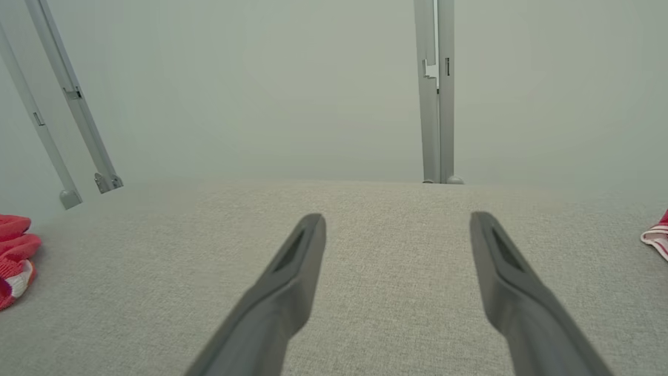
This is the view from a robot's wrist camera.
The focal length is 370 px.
the point at [398, 21] rearward offset from the point at [576, 259]: 43 centimetres
